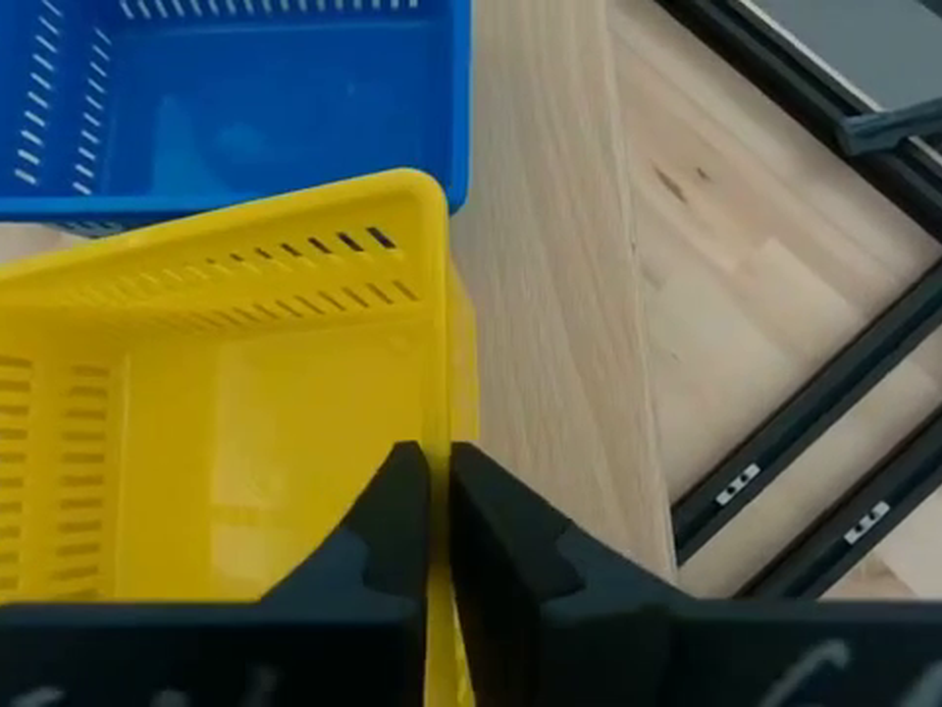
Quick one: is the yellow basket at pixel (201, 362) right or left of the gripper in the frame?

left

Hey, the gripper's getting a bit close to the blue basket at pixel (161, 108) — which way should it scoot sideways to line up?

left

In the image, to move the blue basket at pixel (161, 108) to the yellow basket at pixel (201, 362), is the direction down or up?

down

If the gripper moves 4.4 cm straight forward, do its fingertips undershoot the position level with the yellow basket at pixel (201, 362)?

yes

